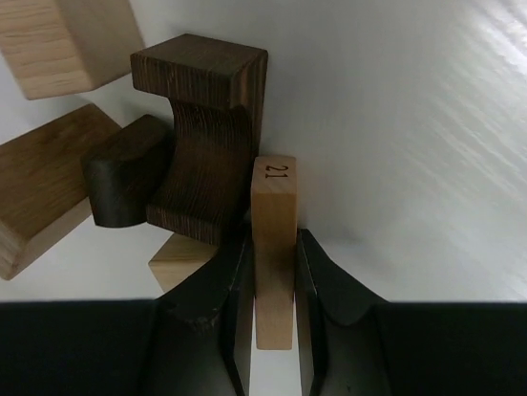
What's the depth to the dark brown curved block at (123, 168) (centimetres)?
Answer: ~11.2 centimetres
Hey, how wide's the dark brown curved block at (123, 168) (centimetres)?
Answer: ~2.7 centimetres
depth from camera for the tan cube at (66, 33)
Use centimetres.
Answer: ~10.3 centimetres
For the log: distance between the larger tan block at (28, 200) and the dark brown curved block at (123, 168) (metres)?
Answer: ~0.031 metres
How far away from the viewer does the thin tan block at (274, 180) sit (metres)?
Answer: ~0.117 metres
